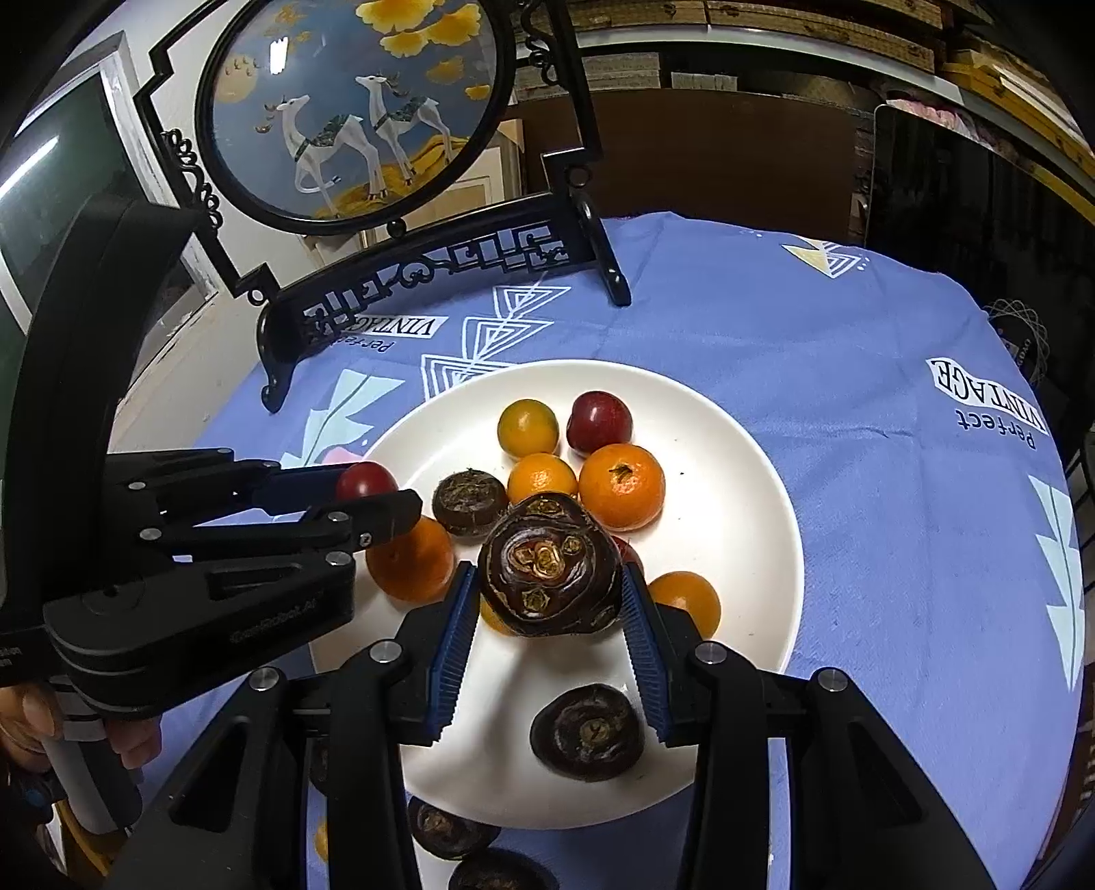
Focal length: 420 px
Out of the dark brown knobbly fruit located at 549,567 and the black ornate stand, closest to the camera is the dark brown knobbly fruit.
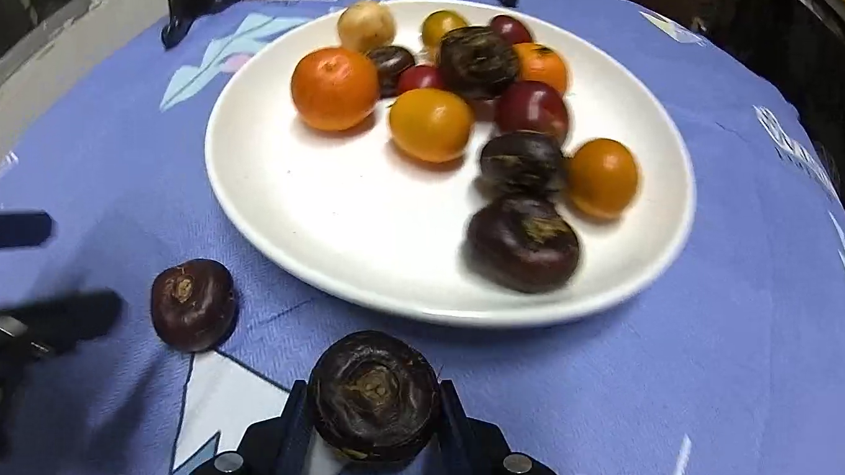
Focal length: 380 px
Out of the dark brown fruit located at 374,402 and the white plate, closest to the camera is the dark brown fruit.
